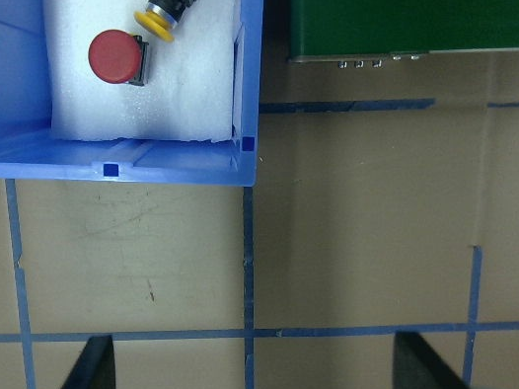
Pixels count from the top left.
Prompt: What's the offset between my fingertips and the red-capped button, per axis of my own frame?
Response: Left 8.6 cm, then up 13.2 cm, then forward 18.6 cm

